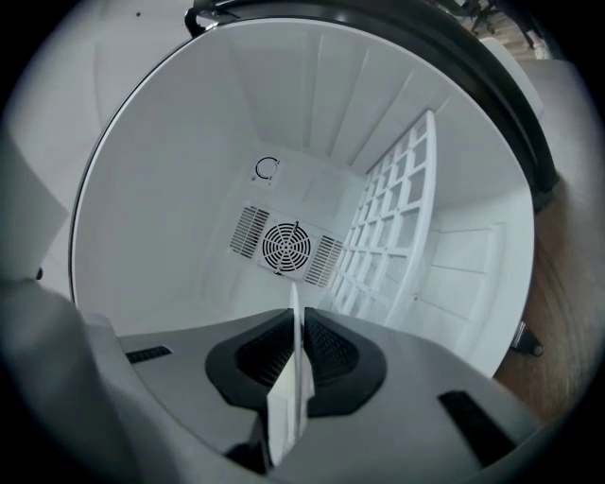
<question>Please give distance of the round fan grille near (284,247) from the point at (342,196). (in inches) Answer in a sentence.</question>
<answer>The Euclidean distance from the round fan grille near (284,247) to the point at (342,196) measures 5.5 inches.</answer>
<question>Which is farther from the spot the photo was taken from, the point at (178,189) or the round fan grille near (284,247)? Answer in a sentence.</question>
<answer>Between the point at (178,189) and the round fan grille near (284,247), the greater distance from the camera belongs to the round fan grille near (284,247).</answer>
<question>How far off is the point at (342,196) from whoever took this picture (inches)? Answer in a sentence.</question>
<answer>From the viewpoint of this photo, the point at (342,196) is 9.7 inches away.</answer>
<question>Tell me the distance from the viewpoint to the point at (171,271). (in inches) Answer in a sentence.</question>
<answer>The point at (171,271) lies at roughly 6.3 inches from the camera.</answer>
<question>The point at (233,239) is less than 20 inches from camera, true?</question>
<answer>yes</answer>
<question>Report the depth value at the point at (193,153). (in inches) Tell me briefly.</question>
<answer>The point at (193,153) sits 5.2 inches from the camera.</answer>
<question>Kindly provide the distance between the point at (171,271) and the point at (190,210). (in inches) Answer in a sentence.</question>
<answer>The real-world distance between the point at (171,271) and the point at (190,210) is approximately 3.7 inches.</answer>
